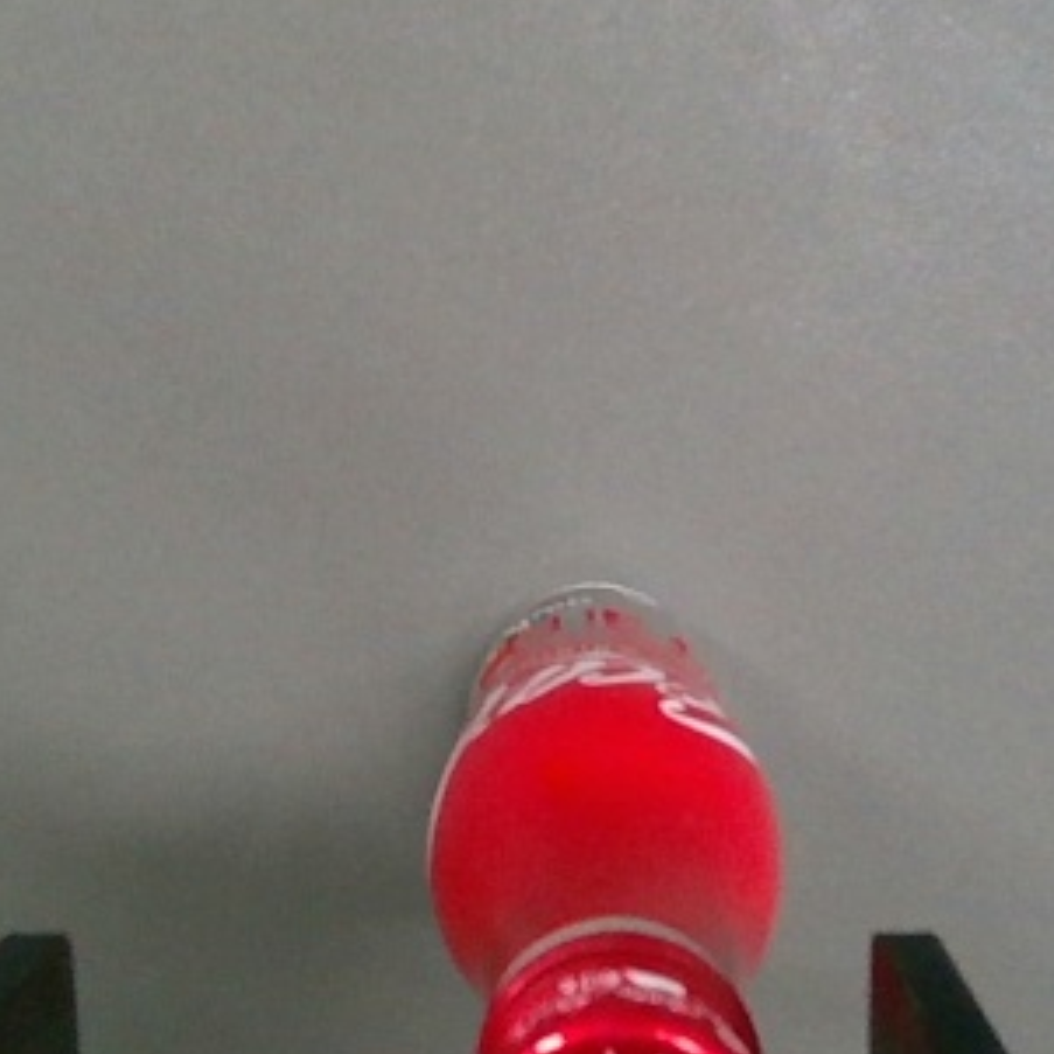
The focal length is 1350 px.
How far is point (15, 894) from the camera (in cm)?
30.7
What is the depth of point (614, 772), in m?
0.174
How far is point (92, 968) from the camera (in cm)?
30.8
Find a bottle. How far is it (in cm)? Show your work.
Location: (607, 842)
Endpoints: (442, 933), (768, 933)
Apparent size = 768 - 442 = 326 px
Actual size ≈ 4.1 cm
Distance from the camera = focal length * actual size / apparent size = 1350 * 4.1 / 326 = 17.0 cm
